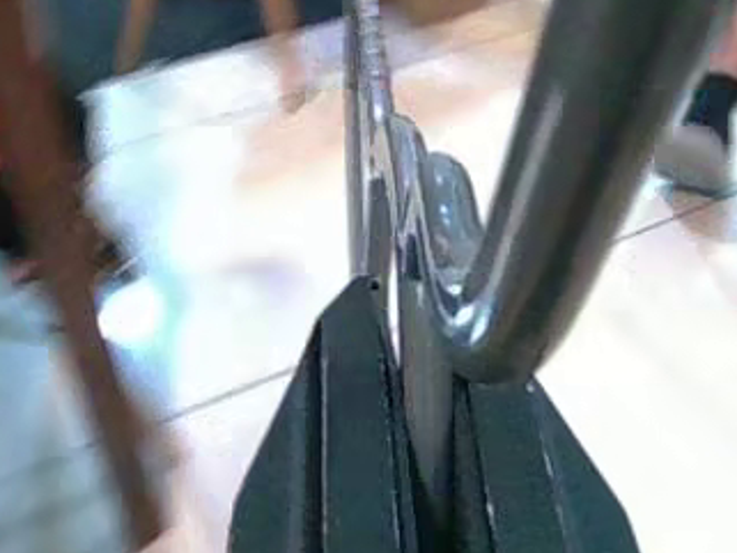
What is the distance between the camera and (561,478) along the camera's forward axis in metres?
0.07

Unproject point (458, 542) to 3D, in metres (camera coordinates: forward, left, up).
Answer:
(0.074, -0.007, -0.020)

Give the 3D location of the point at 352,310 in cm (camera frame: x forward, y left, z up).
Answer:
(8.6, 0.2, -0.3)

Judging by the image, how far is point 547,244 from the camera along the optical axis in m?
0.06

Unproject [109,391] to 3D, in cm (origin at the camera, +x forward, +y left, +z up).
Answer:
(78.5, 21.9, -9.6)

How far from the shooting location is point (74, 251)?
0.69 meters

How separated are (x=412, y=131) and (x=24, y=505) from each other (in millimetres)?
941

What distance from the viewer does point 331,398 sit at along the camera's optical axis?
7.8 cm

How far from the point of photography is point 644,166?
6.2 centimetres

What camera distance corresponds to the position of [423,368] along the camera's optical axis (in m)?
0.08

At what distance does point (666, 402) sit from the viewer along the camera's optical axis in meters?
1.01

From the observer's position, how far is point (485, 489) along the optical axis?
72 mm

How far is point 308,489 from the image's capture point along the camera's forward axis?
0.07 m
